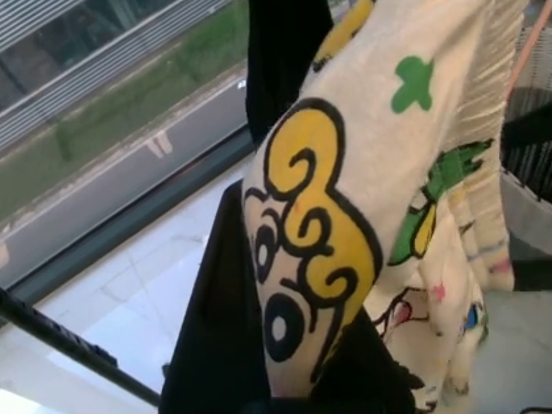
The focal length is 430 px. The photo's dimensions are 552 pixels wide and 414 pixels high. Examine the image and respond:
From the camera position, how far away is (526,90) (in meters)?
1.158

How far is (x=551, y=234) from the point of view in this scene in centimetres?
83.5

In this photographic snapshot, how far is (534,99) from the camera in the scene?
3.785 ft

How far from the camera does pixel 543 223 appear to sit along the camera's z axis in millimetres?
820

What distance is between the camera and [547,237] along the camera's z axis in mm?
853
